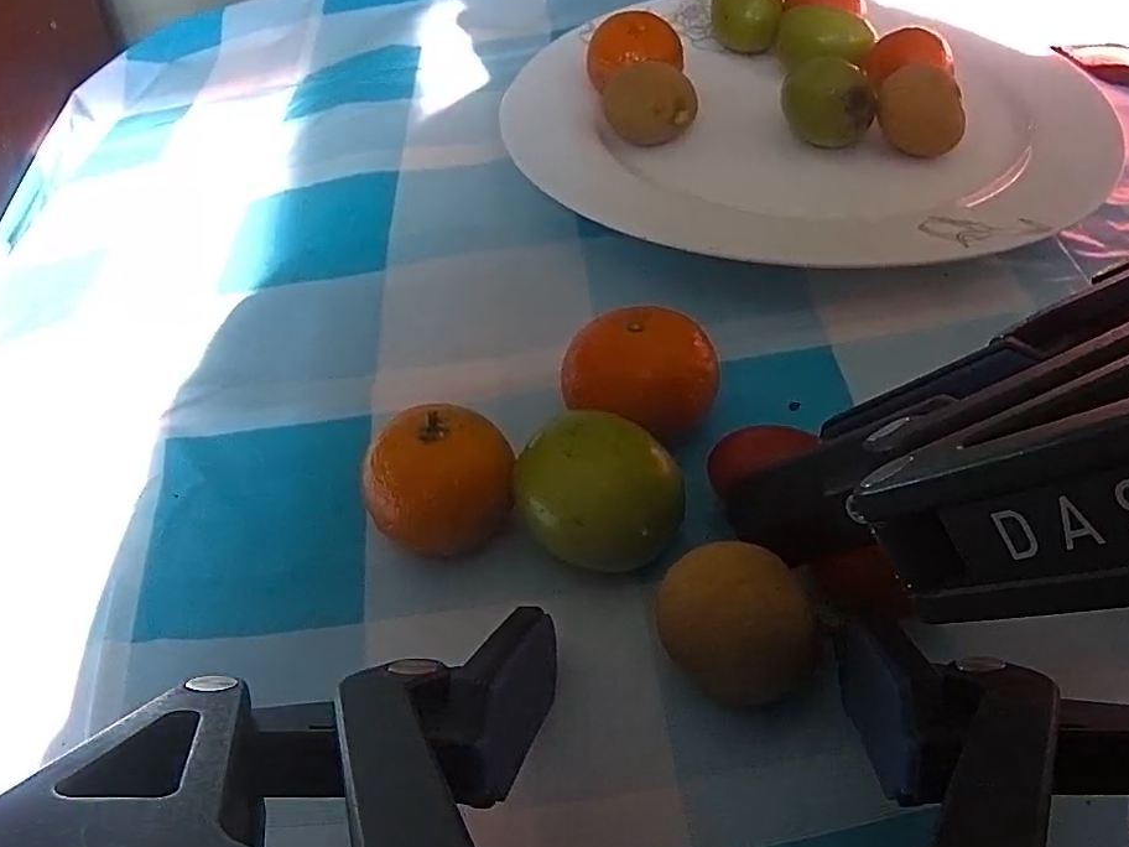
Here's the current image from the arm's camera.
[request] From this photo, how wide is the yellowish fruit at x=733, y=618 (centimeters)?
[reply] The yellowish fruit at x=733, y=618: about 2.5 centimeters.
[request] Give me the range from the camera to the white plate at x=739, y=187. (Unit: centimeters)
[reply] I'd say 26.4 centimeters.
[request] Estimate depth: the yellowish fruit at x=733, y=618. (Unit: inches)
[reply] It's roughly 5.9 inches from the lens.
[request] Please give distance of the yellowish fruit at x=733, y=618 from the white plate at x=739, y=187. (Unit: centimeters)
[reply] I'd say 15.1 centimeters.
